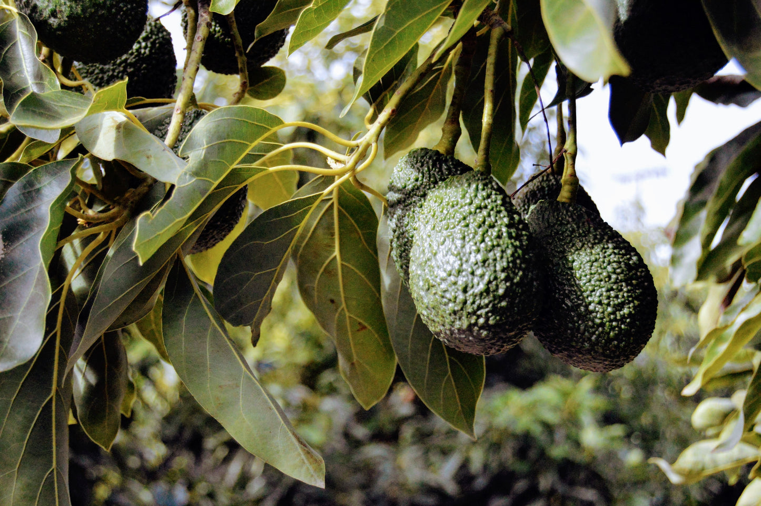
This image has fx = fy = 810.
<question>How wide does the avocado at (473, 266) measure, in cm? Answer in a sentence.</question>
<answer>For the avocado at (473, 266), the width is 6.7 centimeters.</answer>
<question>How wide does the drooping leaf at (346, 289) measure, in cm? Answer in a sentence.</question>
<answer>For the drooping leaf at (346, 289), the width is 5.1 centimeters.</answer>
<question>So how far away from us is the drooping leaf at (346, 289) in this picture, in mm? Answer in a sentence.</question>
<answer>In this image, the depth of the drooping leaf at (346, 289) is roughly 540 millimeters.</answer>
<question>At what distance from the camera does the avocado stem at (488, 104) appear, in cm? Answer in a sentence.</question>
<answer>From the viewpoint of this photo, the avocado stem at (488, 104) is 44.4 centimeters away.</answer>
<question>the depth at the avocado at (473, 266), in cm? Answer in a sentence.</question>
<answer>The camera is separated from the avocado at (473, 266) by 41.0 centimeters.</answer>
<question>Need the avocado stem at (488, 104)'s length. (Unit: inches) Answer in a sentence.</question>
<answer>End to end, the avocado stem at (488, 104) spans about 3.1 inches.</answer>
